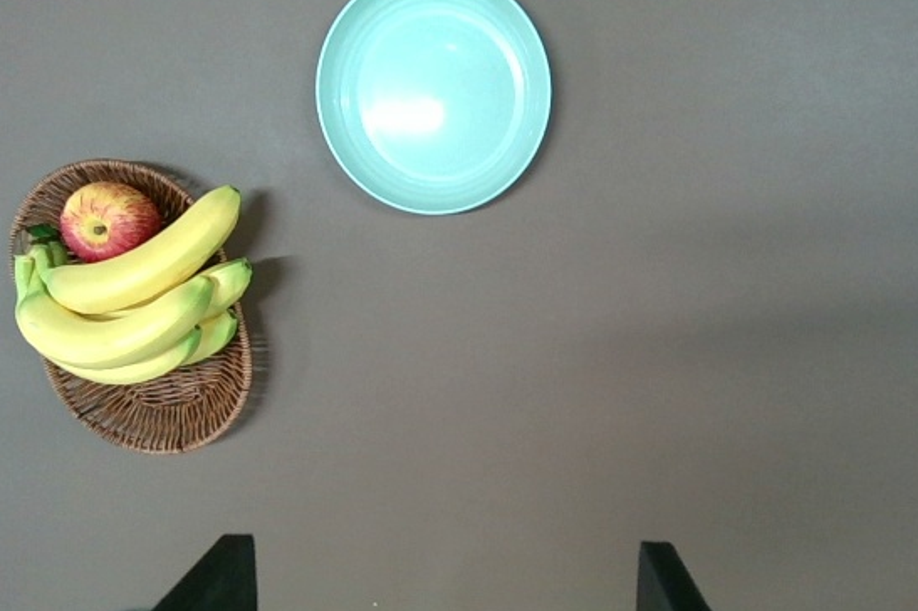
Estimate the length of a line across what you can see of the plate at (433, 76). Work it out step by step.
True size ≈ 19.8 cm
Edge pixels: (316, 89), (551, 89)
Size in the image = 551 - 316 = 235 px
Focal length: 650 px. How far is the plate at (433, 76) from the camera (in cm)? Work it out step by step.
Depth = focal length × true size / size in the image = 650 × 19.8 / 235 = 54.8 cm
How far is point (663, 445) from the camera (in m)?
0.635
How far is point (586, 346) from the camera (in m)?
0.614
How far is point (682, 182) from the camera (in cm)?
57.4
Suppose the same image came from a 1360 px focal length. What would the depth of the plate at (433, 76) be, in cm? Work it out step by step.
Depth = focal length × true size / size in the image = 1360 × 19.8 / 235 = 114.6 cm
